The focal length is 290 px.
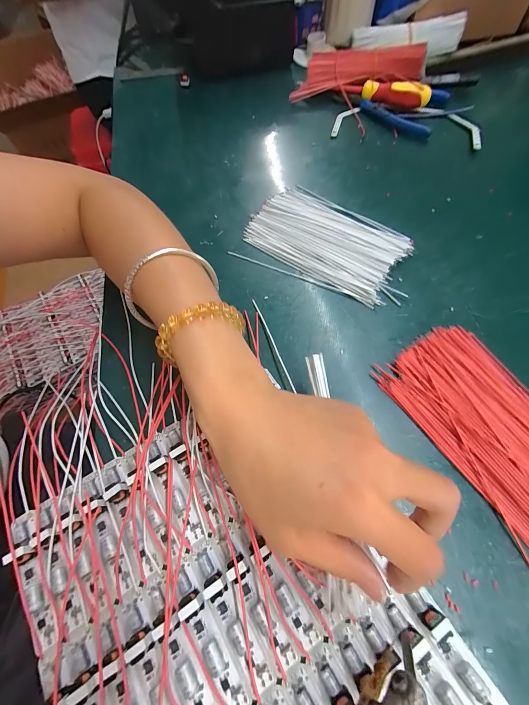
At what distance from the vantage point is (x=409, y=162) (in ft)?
1.059

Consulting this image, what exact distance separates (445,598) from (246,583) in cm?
11.2

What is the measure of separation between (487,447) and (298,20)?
20.54 inches

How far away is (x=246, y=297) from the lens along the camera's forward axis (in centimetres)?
26.3

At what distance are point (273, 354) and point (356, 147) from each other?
0.272m

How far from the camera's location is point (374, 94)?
348 mm

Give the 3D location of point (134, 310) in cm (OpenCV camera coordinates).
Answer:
(-9.3, -3.0, 20.9)

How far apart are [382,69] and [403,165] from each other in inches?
4.68

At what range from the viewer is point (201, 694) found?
14.9 centimetres

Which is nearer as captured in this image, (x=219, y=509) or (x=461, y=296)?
(x=219, y=509)

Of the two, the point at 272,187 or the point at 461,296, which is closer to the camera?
the point at 461,296

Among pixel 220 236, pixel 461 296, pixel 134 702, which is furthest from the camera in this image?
pixel 220 236

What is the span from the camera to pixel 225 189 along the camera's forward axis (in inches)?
12.79

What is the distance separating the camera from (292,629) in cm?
15.9

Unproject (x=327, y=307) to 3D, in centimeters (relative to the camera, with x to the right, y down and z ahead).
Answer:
(5.5, -3.9, 25.4)

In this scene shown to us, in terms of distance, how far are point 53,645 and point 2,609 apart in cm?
12.7

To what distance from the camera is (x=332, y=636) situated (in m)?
0.157

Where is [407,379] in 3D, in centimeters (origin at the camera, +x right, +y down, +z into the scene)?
(10.4, 2.0, 21.5)

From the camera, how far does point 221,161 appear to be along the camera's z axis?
1.150 ft

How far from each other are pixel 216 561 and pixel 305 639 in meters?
0.061

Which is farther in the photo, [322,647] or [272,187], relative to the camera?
[272,187]

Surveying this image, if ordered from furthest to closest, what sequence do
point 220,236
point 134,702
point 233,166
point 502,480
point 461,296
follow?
point 233,166
point 220,236
point 461,296
point 502,480
point 134,702

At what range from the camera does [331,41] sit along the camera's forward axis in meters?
0.379
